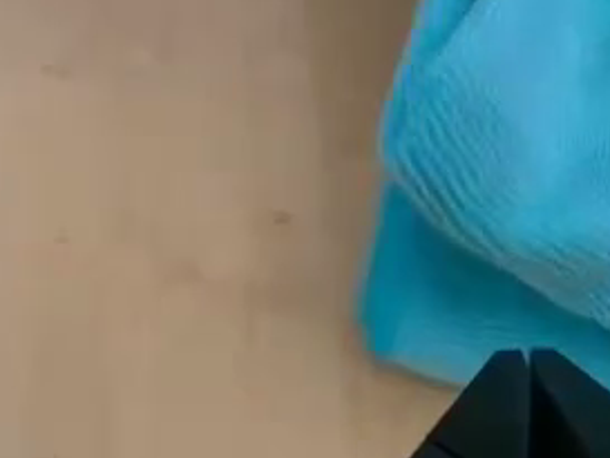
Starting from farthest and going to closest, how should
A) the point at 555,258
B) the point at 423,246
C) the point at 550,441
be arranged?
the point at 423,246, the point at 555,258, the point at 550,441

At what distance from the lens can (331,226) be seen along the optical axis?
0.173 m

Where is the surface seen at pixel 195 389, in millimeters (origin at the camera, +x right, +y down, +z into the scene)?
(-21, 33, 152)

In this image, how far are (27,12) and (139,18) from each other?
0.025m

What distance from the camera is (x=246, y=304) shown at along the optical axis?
6.37 inches

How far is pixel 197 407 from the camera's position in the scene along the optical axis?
150 mm

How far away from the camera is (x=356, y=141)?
18.5 cm

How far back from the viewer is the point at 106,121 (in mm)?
181

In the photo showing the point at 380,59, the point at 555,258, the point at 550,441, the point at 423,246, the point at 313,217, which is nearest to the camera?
the point at 550,441

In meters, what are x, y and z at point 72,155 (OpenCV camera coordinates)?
(-0.050, -0.016, 0.176)

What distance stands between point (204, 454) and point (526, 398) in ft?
0.271

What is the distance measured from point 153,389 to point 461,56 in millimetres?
89

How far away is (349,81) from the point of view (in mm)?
194

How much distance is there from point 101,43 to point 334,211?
7.1 cm

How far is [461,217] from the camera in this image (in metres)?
0.128

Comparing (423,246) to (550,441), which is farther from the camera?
(423,246)

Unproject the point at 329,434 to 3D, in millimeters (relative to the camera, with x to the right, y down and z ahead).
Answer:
(5, 42, 149)

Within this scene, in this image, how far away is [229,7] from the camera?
0.202 metres

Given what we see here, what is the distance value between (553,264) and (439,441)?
67mm

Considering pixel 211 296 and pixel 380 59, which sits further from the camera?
pixel 380 59

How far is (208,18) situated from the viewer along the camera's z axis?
200 mm

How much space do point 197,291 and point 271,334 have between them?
0.018 m
